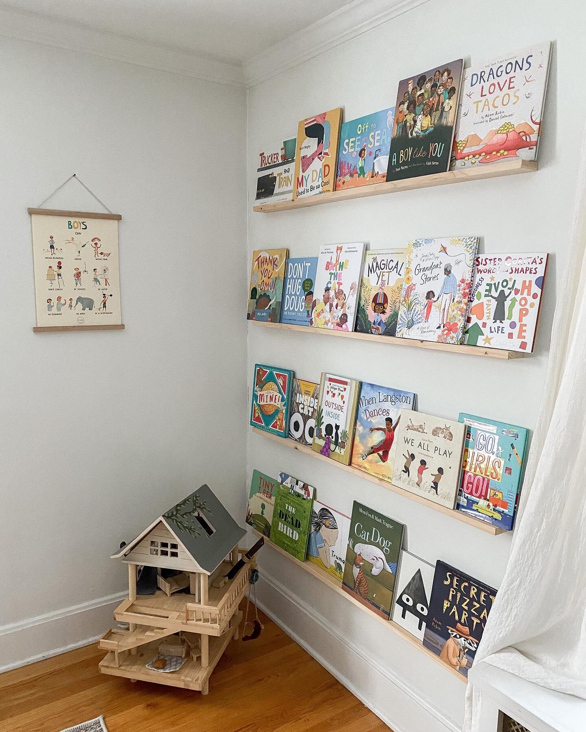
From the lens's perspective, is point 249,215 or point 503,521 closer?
point 503,521

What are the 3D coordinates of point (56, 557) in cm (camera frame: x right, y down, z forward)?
(-89, 72, 221)

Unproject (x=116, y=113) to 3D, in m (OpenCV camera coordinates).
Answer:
(-0.64, -0.92, 2.14)

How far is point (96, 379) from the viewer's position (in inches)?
87.4

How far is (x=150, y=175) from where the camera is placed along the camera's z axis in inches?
88.3

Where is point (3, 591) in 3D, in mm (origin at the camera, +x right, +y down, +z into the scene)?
(-1044, 814, 2115)

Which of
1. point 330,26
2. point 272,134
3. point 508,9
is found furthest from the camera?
point 272,134

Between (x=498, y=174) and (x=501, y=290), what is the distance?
28cm

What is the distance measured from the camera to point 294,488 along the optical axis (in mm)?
2295

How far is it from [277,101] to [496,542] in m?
1.76

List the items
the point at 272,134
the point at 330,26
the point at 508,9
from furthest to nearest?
1. the point at 272,134
2. the point at 330,26
3. the point at 508,9

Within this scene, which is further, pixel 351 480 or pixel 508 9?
pixel 351 480

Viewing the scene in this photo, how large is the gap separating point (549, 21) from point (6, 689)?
2.58 meters

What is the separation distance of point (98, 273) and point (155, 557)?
3.42 ft

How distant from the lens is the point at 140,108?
2.19 m

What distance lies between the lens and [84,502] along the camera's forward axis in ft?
7.38

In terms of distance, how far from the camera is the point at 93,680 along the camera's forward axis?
2094 mm

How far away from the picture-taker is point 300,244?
2.22 metres

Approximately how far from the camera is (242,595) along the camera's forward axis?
2221mm

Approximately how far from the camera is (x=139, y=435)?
2.34 m

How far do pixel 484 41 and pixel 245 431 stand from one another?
1738 mm

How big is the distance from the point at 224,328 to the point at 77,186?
790 mm
